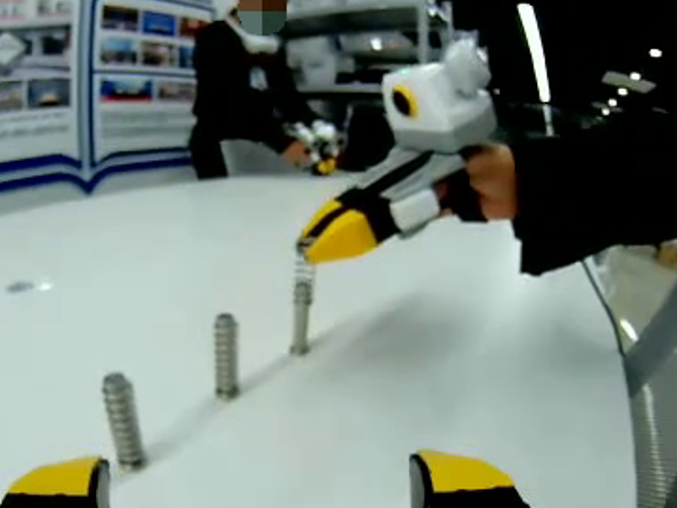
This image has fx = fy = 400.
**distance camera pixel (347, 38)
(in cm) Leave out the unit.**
379.4

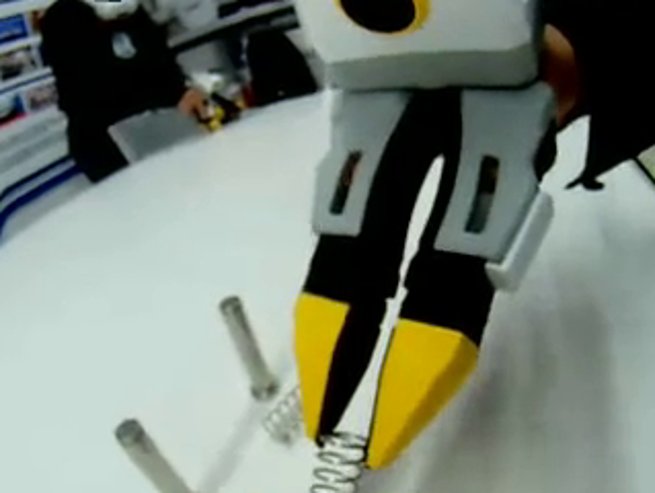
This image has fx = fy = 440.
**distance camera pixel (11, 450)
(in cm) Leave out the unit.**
20.9

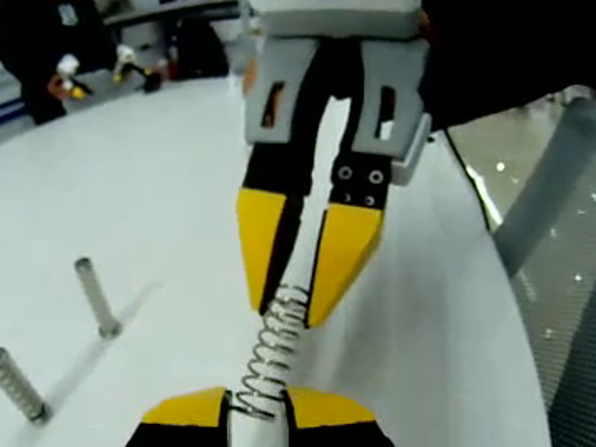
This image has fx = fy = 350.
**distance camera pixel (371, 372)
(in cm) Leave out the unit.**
18.5

